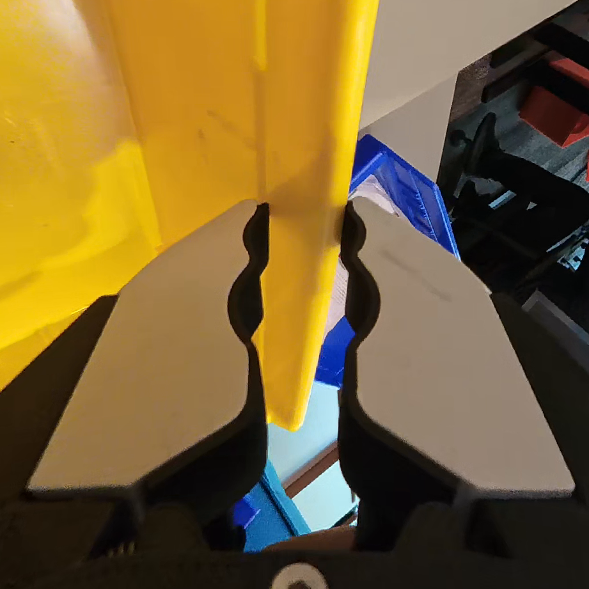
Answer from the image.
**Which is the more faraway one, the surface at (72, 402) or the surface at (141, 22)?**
surface at (141, 22)

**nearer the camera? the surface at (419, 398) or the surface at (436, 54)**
surface at (419, 398)

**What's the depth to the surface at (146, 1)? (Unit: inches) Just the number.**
5.4

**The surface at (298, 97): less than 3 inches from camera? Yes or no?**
no

